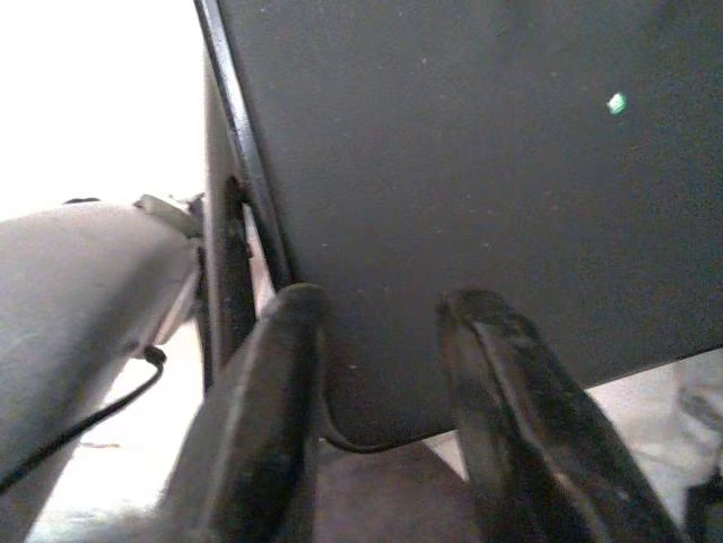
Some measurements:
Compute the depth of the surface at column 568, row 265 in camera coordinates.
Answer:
26.7cm.
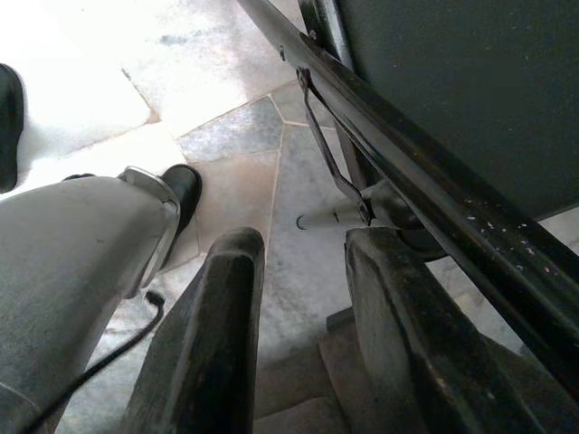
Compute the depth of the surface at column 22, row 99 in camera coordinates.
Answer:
57.5cm.
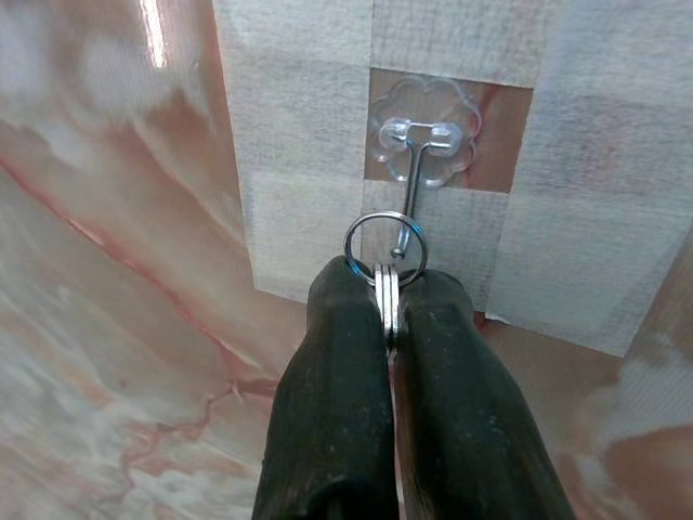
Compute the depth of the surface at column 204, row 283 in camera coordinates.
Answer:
14.9cm.
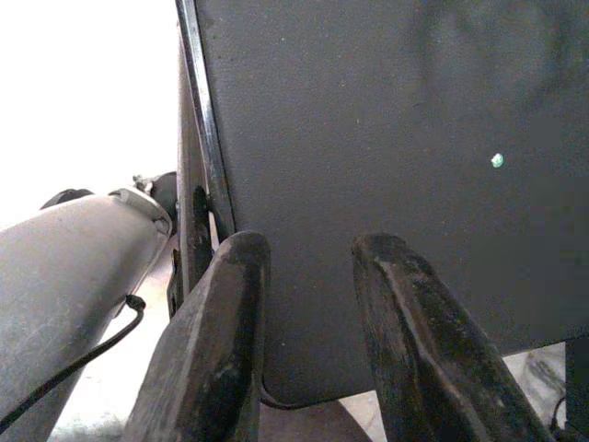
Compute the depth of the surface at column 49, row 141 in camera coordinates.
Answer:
60.4cm.
